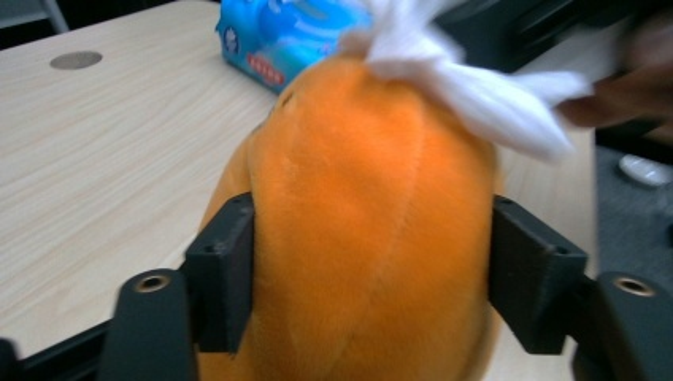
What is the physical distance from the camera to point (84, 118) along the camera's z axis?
29.8 centimetres

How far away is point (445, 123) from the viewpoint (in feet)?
0.261

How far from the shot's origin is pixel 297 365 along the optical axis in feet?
0.251

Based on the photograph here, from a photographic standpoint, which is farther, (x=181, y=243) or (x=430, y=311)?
(x=181, y=243)

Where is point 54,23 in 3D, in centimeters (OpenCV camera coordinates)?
(-128.5, -76.6, 156.2)

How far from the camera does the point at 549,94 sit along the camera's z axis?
92 mm

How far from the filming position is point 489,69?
0.093 m

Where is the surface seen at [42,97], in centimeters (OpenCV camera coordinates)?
(-27.4, -8.7, 31.8)

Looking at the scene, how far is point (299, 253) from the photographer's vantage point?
77mm

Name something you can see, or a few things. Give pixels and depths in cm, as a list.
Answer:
- toy (365, 221): 7.5 cm

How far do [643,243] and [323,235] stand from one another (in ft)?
4.676

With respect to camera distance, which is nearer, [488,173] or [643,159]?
[488,173]

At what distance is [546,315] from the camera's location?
0.070m

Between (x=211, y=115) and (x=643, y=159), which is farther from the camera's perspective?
(x=643, y=159)

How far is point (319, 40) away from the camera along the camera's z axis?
300mm

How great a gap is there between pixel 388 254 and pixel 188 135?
10.21 inches

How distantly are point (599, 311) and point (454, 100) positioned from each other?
0.049 meters

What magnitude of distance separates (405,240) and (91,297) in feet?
0.607
